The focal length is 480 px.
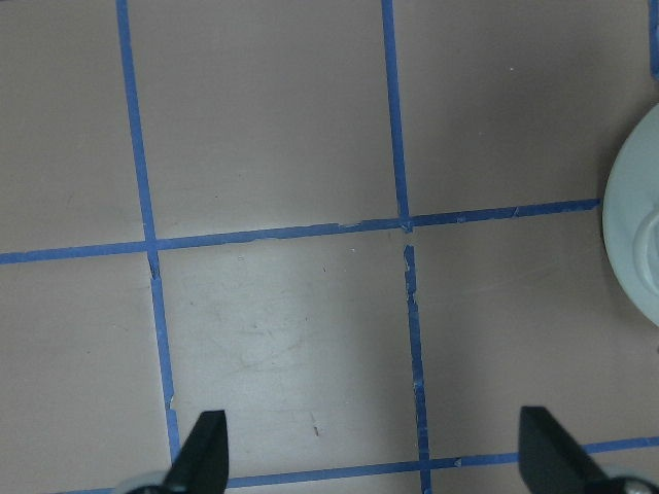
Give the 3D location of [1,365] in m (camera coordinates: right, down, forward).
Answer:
(-0.319, 0.113, 0.458)

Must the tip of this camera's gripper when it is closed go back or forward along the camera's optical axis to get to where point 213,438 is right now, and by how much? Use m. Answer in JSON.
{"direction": "back", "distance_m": 0.029}

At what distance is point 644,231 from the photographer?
1.086 ft

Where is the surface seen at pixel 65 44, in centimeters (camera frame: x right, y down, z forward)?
(-24.4, -18.7, 43.5)

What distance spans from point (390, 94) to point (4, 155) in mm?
363

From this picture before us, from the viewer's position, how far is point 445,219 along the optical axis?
450mm

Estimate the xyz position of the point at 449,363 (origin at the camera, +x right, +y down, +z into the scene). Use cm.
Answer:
(11.3, 11.1, 46.1)

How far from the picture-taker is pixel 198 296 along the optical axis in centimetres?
45.5

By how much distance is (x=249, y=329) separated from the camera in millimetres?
457

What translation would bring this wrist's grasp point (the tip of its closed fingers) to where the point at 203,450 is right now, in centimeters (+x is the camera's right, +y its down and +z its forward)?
(-4.5, -0.6, -3.8)

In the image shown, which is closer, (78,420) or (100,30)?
(100,30)

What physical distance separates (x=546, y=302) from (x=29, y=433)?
20.34 inches

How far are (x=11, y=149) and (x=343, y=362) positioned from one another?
0.369m

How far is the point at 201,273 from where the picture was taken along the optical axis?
0.453m

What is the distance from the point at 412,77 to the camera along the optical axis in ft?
1.444

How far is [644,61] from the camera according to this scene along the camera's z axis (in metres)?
0.440

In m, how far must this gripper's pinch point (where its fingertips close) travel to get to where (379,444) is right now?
0.336

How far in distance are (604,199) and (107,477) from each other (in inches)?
21.21

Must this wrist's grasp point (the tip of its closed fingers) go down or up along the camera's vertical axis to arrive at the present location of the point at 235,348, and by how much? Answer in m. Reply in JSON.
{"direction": "down", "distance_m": 0.038}

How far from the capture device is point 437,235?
45.2 centimetres

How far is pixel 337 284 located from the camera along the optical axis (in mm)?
455

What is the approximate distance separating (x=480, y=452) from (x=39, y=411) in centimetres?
43.1

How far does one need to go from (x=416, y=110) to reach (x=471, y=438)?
321 mm
